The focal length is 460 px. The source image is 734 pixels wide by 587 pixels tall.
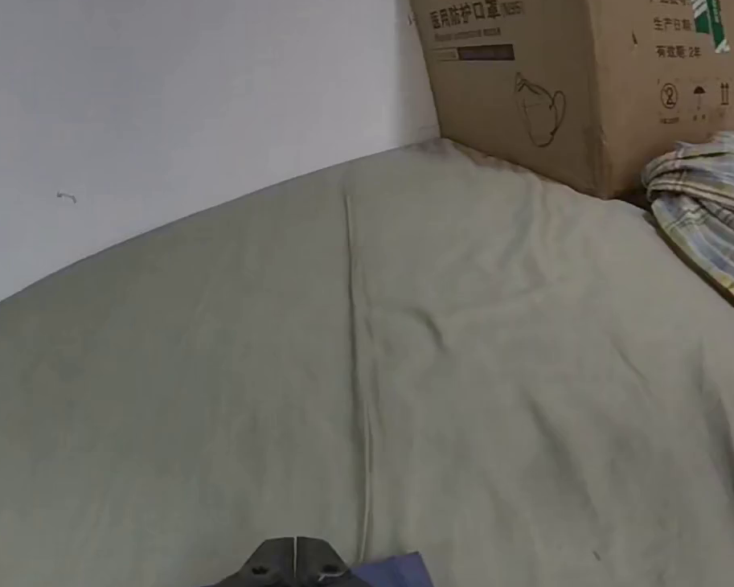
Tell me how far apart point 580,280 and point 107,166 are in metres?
0.992

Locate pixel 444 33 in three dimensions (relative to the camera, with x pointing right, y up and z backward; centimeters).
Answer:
(18.4, 56.4, -89.6)

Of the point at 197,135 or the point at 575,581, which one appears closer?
the point at 575,581

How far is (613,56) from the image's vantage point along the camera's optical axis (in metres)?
0.525

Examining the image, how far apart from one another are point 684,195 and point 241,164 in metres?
0.891

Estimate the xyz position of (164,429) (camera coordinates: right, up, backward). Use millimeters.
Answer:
(-180, -120, -367)

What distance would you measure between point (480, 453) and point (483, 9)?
76.8 cm

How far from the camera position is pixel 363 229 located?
66.3 centimetres

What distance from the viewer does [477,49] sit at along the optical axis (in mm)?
803

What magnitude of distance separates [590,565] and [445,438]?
132 mm

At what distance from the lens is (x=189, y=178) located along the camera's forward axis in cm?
100.2

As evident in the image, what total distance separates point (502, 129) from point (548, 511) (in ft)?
2.494

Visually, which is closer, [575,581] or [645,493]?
[575,581]

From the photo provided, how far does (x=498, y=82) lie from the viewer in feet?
2.565

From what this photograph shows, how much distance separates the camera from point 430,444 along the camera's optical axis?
302mm

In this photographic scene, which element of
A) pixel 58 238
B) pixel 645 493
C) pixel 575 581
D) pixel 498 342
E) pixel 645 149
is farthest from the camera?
pixel 58 238

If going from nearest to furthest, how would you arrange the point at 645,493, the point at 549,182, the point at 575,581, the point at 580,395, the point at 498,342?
the point at 575,581 < the point at 645,493 < the point at 580,395 < the point at 498,342 < the point at 549,182

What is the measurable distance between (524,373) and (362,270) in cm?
25.9

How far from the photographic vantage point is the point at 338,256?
605 millimetres

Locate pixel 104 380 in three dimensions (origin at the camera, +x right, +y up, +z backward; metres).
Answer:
(-0.304, -0.097, -0.463)

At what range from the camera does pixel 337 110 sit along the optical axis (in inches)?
40.94

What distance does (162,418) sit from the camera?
15.00 inches
